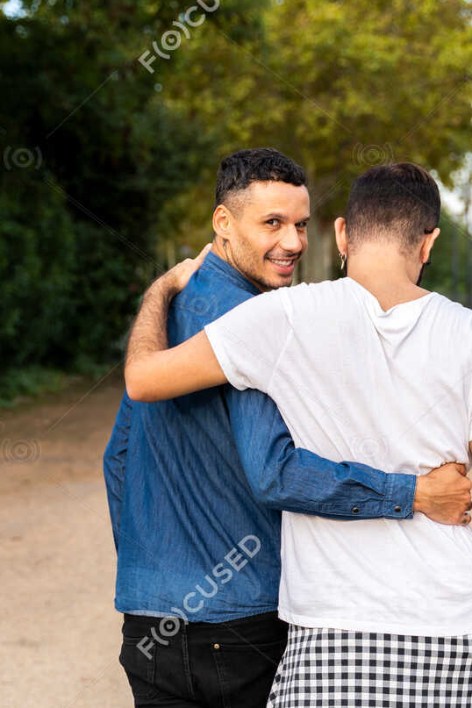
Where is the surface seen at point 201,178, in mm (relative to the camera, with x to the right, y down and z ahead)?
(-597, -3044, 25458)

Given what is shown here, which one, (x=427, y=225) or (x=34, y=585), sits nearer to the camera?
(x=427, y=225)

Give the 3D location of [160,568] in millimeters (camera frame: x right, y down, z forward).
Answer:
(-148, 423, 2834)

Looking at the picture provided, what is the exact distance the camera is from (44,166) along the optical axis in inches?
855

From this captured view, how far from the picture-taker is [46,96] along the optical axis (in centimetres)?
2033

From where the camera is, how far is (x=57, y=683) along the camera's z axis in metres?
6.22

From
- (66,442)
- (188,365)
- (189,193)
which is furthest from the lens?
(189,193)

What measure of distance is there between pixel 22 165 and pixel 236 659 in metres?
18.1

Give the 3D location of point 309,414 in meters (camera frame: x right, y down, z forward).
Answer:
(0.14, 0.11, 2.68)

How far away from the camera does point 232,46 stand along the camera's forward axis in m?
27.8

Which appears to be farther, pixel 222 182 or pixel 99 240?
pixel 99 240

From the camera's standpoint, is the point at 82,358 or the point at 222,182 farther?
the point at 82,358

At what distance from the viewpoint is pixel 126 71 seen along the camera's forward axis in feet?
68.9

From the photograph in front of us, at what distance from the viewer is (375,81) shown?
29.3 m

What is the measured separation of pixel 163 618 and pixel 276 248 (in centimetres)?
76

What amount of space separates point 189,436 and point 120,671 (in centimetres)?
372

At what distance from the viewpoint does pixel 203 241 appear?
34984mm

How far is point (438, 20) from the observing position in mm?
31500

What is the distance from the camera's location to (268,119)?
29513 mm

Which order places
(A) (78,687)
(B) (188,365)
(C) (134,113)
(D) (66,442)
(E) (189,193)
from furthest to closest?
(E) (189,193)
(C) (134,113)
(D) (66,442)
(A) (78,687)
(B) (188,365)

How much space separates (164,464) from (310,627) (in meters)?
0.46

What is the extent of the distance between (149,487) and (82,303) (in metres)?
20.3

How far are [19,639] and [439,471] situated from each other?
473cm
